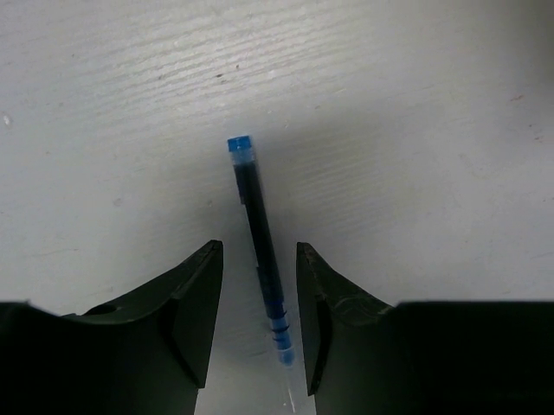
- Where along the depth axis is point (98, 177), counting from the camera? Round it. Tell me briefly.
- I'd estimate 15 cm.
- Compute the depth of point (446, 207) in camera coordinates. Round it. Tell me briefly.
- I'd say 16 cm.
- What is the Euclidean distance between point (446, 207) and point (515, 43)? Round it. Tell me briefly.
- Approximately 7 cm.
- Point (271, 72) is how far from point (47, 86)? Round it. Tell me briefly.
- Straight line: 9 cm.
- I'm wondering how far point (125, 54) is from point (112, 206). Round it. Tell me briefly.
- 6 cm
